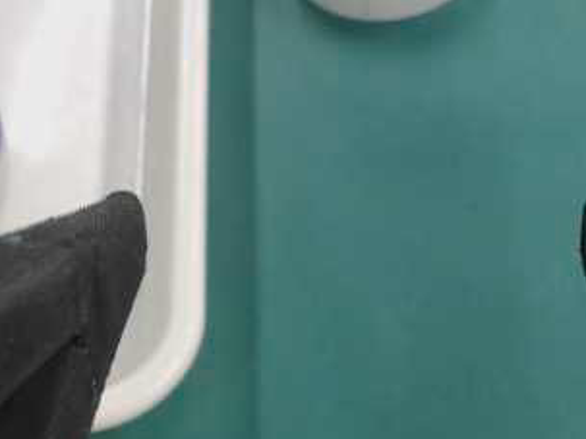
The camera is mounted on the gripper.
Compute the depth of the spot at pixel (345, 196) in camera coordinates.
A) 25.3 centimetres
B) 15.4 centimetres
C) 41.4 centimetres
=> C
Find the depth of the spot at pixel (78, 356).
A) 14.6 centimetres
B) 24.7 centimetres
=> A
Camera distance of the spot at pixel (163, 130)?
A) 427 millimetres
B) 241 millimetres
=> A
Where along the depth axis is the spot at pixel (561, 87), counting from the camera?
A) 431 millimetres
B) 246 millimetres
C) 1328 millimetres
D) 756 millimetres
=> A
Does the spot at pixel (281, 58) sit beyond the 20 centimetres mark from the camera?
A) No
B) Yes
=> B
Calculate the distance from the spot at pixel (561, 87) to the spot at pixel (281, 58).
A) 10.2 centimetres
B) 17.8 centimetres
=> A
